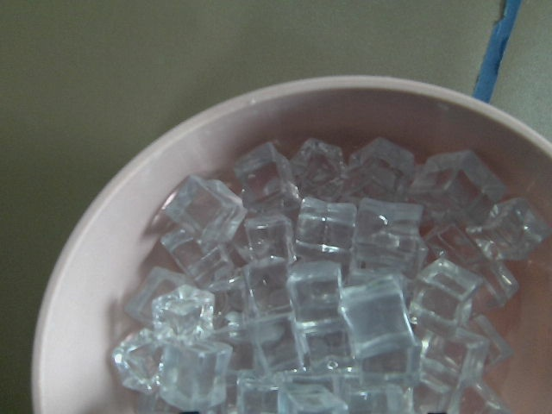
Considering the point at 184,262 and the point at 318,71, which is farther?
the point at 318,71

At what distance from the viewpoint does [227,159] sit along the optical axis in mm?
161

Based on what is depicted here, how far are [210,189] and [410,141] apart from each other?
3.25 inches

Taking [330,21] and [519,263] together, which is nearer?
[519,263]

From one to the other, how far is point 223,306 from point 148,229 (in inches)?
1.78

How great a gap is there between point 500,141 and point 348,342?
9.5cm

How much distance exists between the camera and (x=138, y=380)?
166 mm

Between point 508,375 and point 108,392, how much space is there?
177mm

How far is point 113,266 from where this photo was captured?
152mm

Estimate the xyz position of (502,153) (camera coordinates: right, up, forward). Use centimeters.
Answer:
(7.7, 1.8, 13.5)

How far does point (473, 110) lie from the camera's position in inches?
4.71

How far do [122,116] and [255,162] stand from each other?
0.092m

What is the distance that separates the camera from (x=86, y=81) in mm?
211

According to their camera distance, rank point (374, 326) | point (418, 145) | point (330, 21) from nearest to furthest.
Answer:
point (374, 326)
point (418, 145)
point (330, 21)

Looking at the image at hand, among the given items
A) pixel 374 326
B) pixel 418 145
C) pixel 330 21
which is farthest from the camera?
pixel 330 21

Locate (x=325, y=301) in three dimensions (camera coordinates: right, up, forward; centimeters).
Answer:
(1.9, -3.8, 16.0)

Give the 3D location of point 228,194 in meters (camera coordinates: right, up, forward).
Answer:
(-0.020, 0.005, 0.167)

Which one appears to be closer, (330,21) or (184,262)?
(184,262)

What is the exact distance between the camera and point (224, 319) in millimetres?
170

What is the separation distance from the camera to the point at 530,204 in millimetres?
148

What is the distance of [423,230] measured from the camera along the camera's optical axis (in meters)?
0.169

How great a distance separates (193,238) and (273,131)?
0.056 metres

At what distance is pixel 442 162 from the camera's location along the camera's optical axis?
0.156 m
